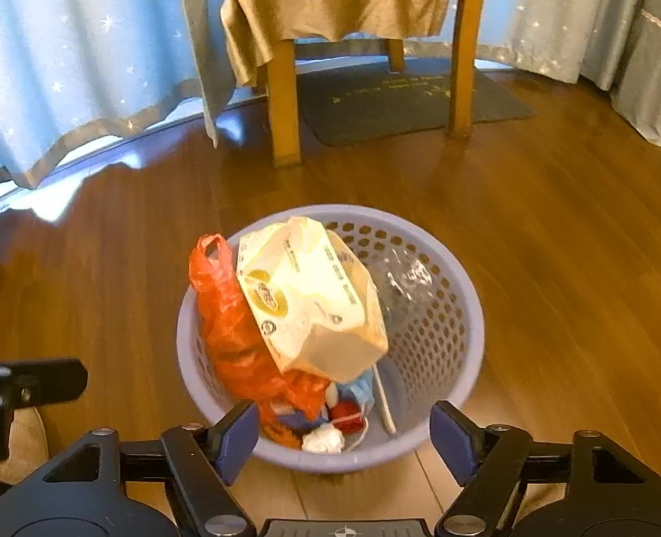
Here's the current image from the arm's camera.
What's the camera depth reading for the pack located at [313, 305]? 30 cm
whats closer to the camera the surface at [229, 531] or the dark mat located at [400, 104] the surface at [229, 531]
Which is closest to the camera between the cloth-draped chair located at [346, 6] and the basket located at [455, 316]? the basket
i need the depth for the surface at [332, 280] 31 cm
In this picture, how far from the camera is the surface at [48, 101]? 73 cm
depth of the surface at [174, 301] 59 cm
Which object has the greater depth, the surface at [429, 189] or the surface at [381, 251]? the surface at [429, 189]
Distance between the cloth-draped chair located at [346, 6] and the pack located at [313, 305] please 51 cm
